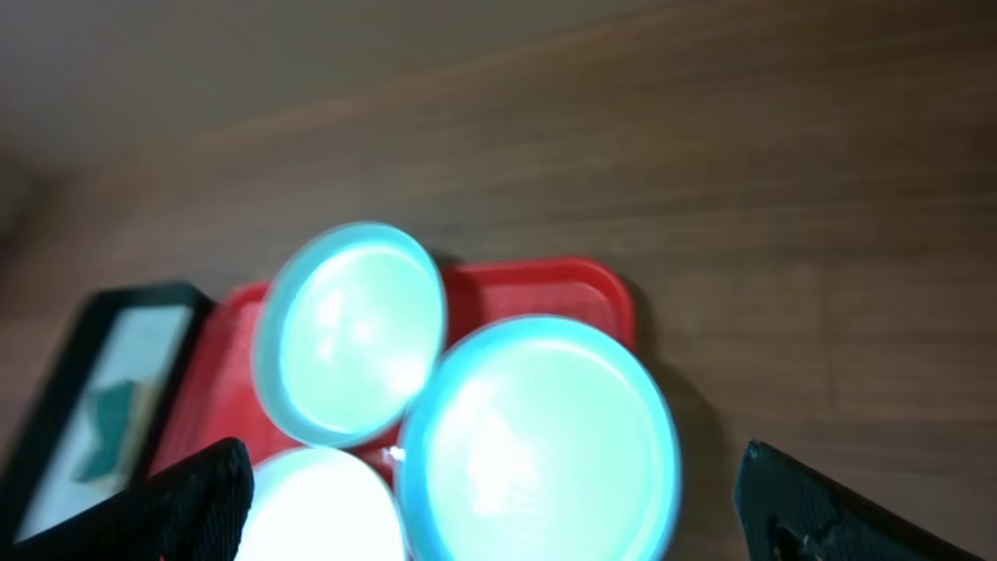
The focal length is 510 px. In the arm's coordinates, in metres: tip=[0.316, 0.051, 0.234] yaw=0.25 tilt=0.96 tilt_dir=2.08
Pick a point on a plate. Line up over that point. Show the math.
Plate: at (538, 477)
Spot straight below the gripper: (635, 519)
Gap right in the picture: about -0.058 m
Gap up in the picture: about 0.025 m
Picture right, in the arm's axes = (cos(yaw), sin(yaw)) = (cos(0.25), sin(0.25)) = (0.969, 0.247)
Picture up, in the arm's axes = (-sin(yaw), cos(yaw)) = (-0.247, 0.969)
Move = gap right * picture right + gap up * picture up = -0.058 * (0.969, 0.247) + 0.025 * (-0.247, 0.969) = (-0.062, 0.010) m
Target = tip + move = (0.316, 0.051) + (-0.062, 0.010) = (0.254, 0.061) m
Length of the move = sqrt((-0.062)^2 + 0.010^2) = 0.063 m
Already lined up (within 0.02 m)? 0.063 >= 0.02, so no
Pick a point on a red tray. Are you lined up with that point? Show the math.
Red tray: at (569, 287)
Spot straight below the gripper: (635, 519)
Gap right in the picture: about -0.030 m
Gap up in the picture: about 0.160 m
Picture right, in the arm's axes = (cos(yaw), sin(yaw)) = (cos(0.25), sin(0.25)) = (0.969, 0.247)
Picture up, in the arm's axes = (-sin(yaw), cos(yaw)) = (-0.247, 0.969)
Move = gap right * picture right + gap up * picture up = -0.030 * (0.969, 0.247) + 0.160 * (-0.247, 0.969) = (-0.069, 0.148) m
Target = tip + move = (0.316, 0.051) + (-0.069, 0.148) = (0.247, 0.199) m
Length of the move = sqrt((-0.069)^2 + 0.148^2) = 0.163 m
Lined up (within 0.02 m)? 0.163 >= 0.02, so no
